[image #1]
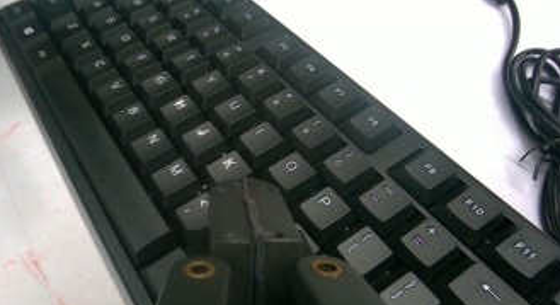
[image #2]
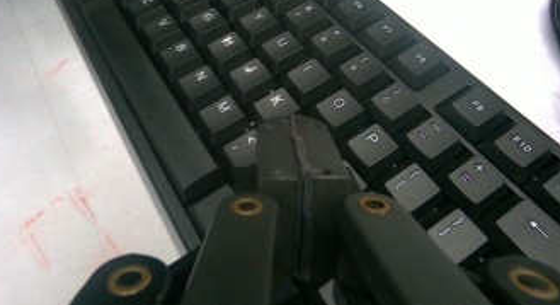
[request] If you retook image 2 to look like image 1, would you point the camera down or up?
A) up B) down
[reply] A
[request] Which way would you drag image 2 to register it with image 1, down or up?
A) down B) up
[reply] A
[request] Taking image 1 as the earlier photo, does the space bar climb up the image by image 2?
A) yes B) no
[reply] A
